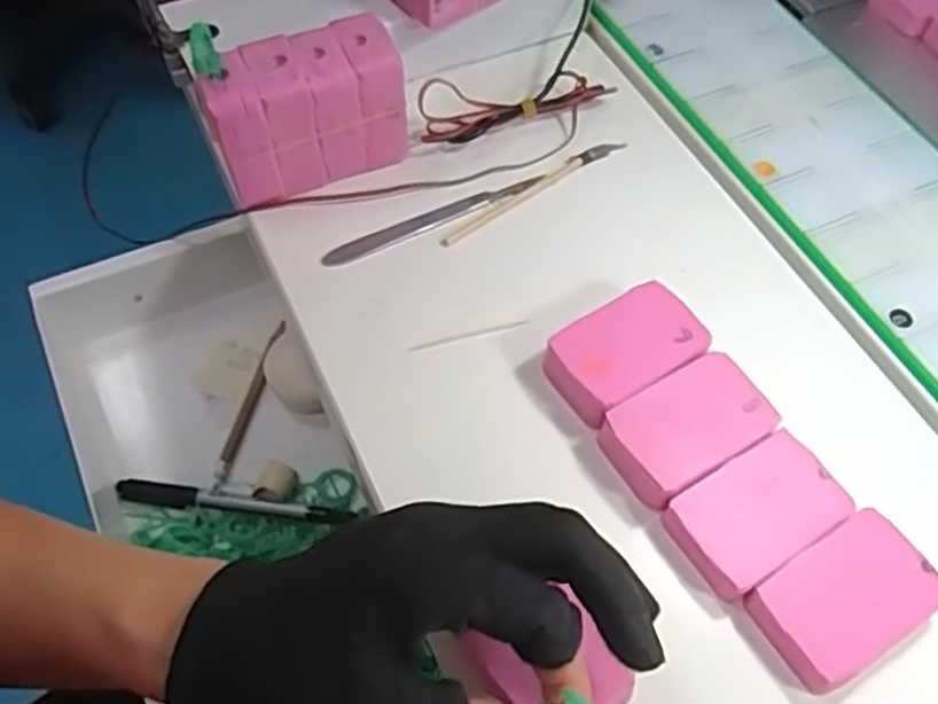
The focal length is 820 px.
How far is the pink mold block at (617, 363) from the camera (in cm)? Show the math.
Endpoints: (561, 395), (688, 307)
Real span: about 7.4 cm
Span in pixels = sqrt((688 - 561)^2 + (395 - 307)^2) = 155 px
Depth = focal length * real span / span in pixels = 820 * 7.4 / 155 = 39.1 cm
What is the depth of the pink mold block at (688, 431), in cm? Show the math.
Endpoints: (618, 473), (751, 380)
Real span: about 7.3 cm
Span in pixels = sqrt((751 - 618)^2 + (473 - 380)^2) = 162 px
Depth = focal length * real span / span in pixels = 820 * 7.3 / 162 = 37.0 cm
